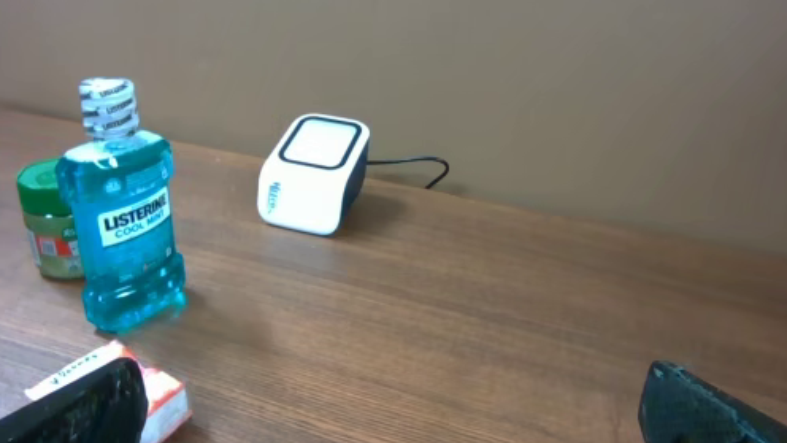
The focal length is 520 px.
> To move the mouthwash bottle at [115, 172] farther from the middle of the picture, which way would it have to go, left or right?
left
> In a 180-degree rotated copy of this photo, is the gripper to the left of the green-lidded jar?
yes
